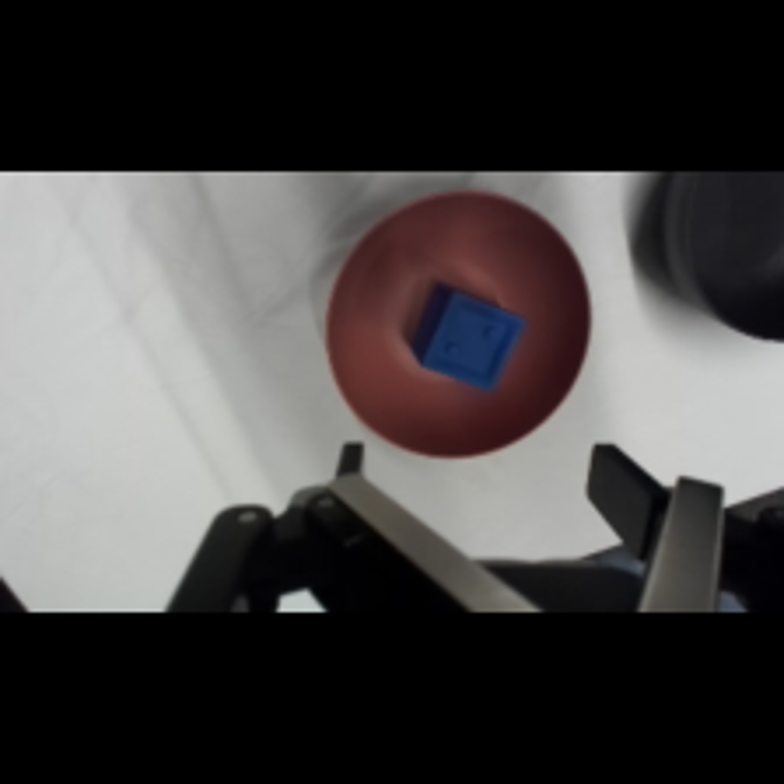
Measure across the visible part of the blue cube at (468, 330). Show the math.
True span ≈ 5.2 cm
Edges: (448, 371), (483, 302)
Span in the image = √((483 − 448)² + (371 − 302)²) = 77 px
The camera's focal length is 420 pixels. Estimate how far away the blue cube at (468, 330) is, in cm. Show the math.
Distance from the camera = focal length × true span ÷ span in the image = 420 × 5.2 ÷ 77 = 28.4 cm
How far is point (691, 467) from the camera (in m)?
0.384
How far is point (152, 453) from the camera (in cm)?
34.9
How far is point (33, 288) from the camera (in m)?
0.307
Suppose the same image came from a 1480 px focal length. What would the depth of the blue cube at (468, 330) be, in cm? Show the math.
Distance from the camera = focal length × true span ÷ span in the image = 1480 × 5.2 ÷ 77 = 99.9 cm
